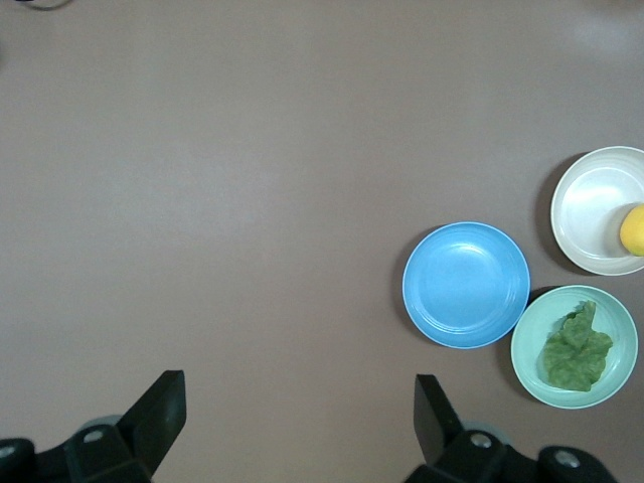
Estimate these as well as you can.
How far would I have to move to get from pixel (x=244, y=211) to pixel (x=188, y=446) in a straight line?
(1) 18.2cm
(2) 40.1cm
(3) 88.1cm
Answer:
2
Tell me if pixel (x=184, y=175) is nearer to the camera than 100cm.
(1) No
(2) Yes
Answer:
2
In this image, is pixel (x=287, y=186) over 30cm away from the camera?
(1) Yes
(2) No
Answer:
1
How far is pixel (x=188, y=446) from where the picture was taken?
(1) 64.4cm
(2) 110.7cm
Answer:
1
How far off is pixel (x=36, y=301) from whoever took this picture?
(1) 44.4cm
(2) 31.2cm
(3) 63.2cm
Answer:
3
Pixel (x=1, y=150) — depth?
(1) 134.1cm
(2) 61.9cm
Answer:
2
